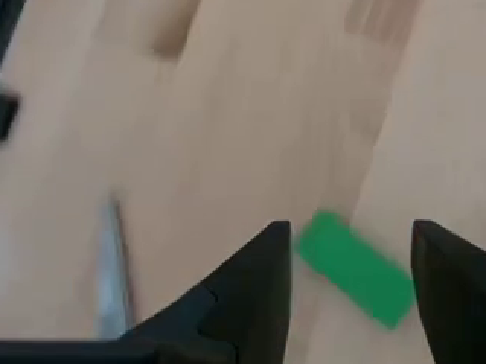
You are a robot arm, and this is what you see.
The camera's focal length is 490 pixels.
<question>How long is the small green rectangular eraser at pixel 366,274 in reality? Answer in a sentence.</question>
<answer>I'd guess 4.8 centimetres.</answer>
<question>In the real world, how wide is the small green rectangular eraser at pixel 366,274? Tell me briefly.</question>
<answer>1.9 centimetres wide.</answer>
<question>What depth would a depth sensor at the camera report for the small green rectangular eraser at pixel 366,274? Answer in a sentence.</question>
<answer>It's about 18.3 centimetres away.</answer>
